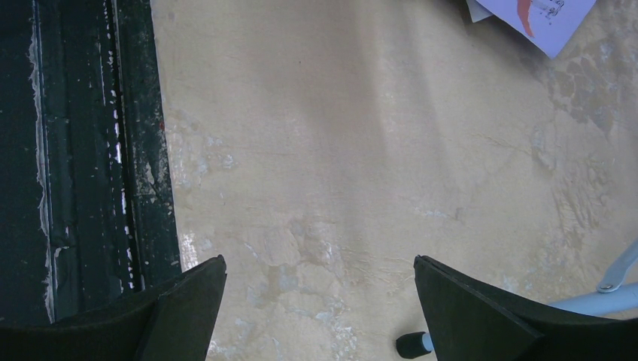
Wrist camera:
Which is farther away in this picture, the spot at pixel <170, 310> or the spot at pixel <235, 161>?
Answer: The spot at pixel <235, 161>.
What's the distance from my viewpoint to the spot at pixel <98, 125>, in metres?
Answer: 0.292 metres.
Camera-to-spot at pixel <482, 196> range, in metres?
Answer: 0.312 metres.
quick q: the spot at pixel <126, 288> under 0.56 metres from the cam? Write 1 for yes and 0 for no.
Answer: 1
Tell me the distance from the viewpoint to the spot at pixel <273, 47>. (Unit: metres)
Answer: 0.320 metres.
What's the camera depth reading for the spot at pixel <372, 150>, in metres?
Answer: 0.311 metres.
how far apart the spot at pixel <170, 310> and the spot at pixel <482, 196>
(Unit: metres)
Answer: 0.295 metres.
